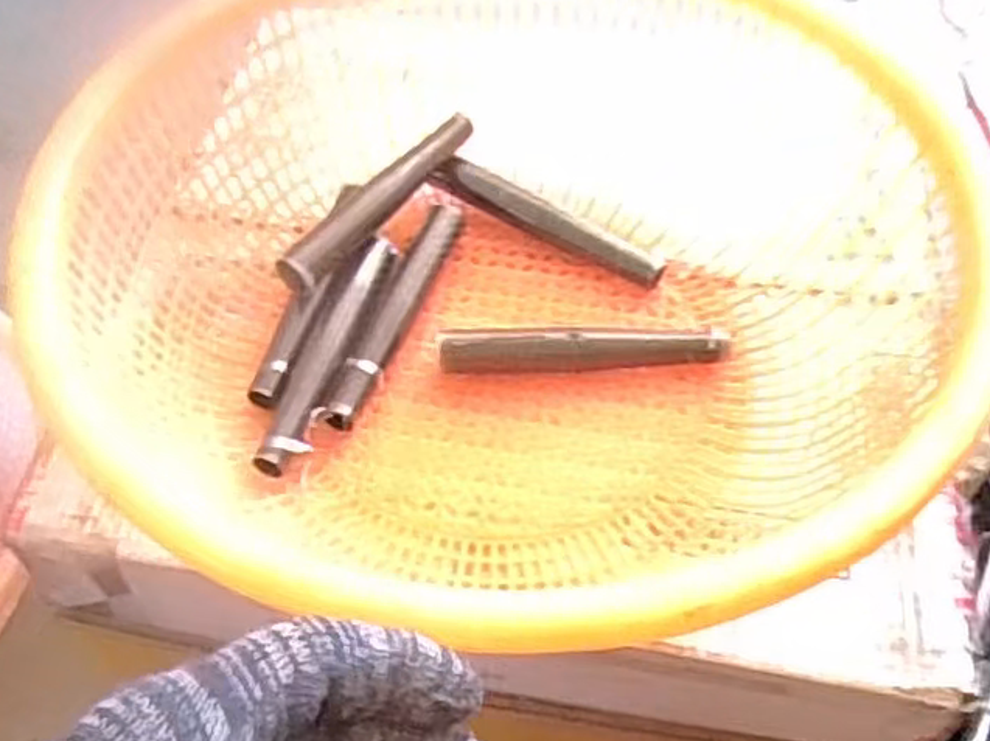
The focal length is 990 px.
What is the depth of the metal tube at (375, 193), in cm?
54.9
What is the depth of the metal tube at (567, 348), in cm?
50.8
